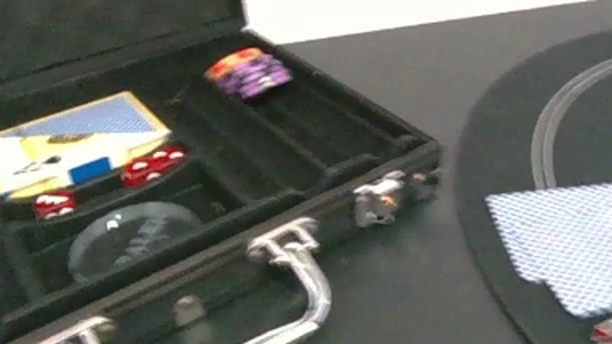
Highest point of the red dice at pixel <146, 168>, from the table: 2.2 centimetres
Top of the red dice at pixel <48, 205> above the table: 2.2 centimetres
